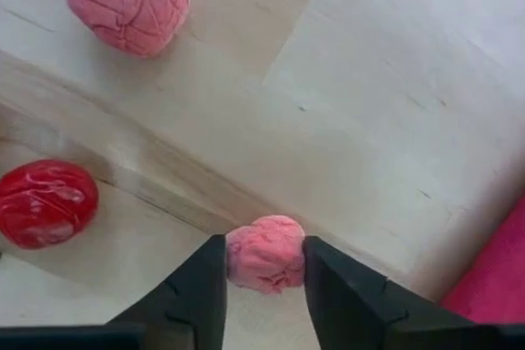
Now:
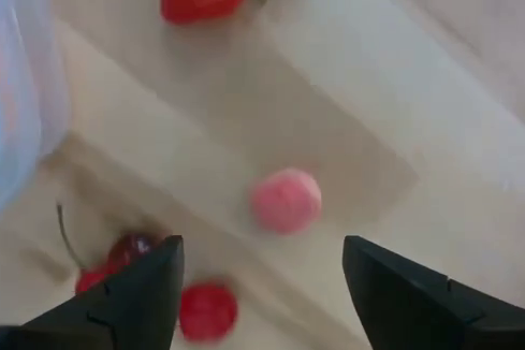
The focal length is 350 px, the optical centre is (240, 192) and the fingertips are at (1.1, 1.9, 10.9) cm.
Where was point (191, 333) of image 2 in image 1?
[22, 235]
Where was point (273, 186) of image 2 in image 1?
out of view
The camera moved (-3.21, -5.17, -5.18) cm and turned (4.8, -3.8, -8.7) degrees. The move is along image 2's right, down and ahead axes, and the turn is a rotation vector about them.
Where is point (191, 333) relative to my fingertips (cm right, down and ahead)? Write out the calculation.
In image 1: (22, 235)
Lens distortion: small
Without the rotation = (22, 235) rotated by (-4.8, 3.8, 8.7) degrees = (45, 232)
Shift in x = 45 - 191 = -146 px
Pixels from centre = 45 - 240 = -195 px
Depth = (focal length * move right - pixels from centre * move ahead) / shift = (350 * (-3.21) - (-195) * (-5.18)) / (-146) = (-1123.5 - 1010.1) / (-146) = -2133.6 / (-146) = 14.6 cm
Right of the camera = (x - centre x) * depth / focal length = (191 - 240) * 14.6 / 350 = -2.0 cm
Down from the camera = (y - centre y) * depth / focal length = (333 - 192) * 14.6 / 350 = 5.9 cm
From the fingertips = (right, down, depth) - fingertips = (-2.0, 5.9, 14.6) - (1.1, 1.9, 10.9) = (-3.1, 4.0, 3.7) cm
Would the fingertips close on that exact spot? no
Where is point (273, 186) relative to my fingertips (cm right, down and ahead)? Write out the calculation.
In image 1: out of view, so can't triangulate
Estimated depth ≈ 14.1 cm
Right of the camera = (x - centre x) * depth / focal length = (273 - 240) * 14.1 / 350 = 1.3 cm
Down from the camera = (y - centre y) * depth / focal length = (186 - 192) * 14.1 / 350 = -0.2 cm
From the fingertips = (right, down, depth) - fingertips = (1.3, -0.2, 14.1) - (1.1, 1.9, 10.9) = (0.2, -2.1, 3.2) cm
Would the fingertips close on that exact spot? no
